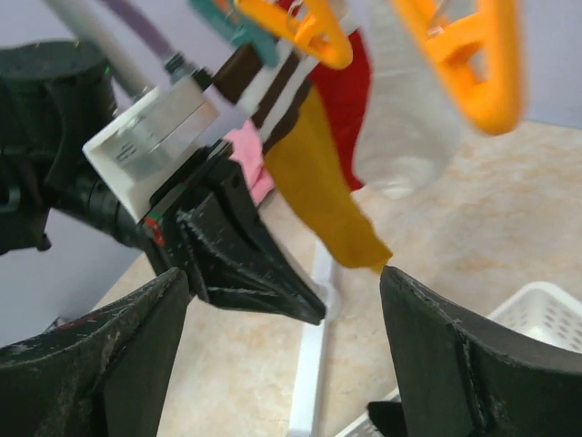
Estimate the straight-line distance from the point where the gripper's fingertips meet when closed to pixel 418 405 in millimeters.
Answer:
64

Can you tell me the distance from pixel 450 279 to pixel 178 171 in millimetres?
395

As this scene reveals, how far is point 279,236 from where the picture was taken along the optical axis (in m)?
0.665

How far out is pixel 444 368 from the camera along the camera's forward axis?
88 millimetres

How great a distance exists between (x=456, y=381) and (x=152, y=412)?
0.081 meters

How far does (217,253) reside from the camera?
0.735 ft

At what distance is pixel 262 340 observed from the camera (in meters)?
0.562

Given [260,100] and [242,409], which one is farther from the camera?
[242,409]

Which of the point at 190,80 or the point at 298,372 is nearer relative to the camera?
the point at 190,80

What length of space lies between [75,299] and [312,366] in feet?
1.860

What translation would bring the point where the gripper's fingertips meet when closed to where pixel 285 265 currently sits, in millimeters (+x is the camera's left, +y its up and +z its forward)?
(1, -9, 105)

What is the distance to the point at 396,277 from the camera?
130mm

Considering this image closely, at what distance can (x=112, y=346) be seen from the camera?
0.085 m

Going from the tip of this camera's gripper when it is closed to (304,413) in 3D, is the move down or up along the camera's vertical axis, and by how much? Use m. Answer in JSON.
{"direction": "down", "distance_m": 0.208}

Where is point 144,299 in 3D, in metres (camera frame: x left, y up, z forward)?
(0.040, -0.022, 0.107)

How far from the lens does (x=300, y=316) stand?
26.5cm

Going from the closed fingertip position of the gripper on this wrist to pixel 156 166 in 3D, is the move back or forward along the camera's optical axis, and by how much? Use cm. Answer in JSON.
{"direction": "forward", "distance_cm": 3.4}

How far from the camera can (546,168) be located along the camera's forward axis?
0.525 m

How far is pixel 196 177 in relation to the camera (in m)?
0.219

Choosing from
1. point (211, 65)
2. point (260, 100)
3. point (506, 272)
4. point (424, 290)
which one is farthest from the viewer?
point (211, 65)

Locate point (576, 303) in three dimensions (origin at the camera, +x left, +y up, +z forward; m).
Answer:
(-0.255, -0.076, 0.345)

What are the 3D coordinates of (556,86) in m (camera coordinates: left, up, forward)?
(-0.364, 0.182, 0.532)

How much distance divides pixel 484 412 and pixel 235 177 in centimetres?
18.6

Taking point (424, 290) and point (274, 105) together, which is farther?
point (274, 105)

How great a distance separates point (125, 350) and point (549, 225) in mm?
528

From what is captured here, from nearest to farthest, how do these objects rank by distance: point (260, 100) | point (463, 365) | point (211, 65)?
1. point (463, 365)
2. point (260, 100)
3. point (211, 65)
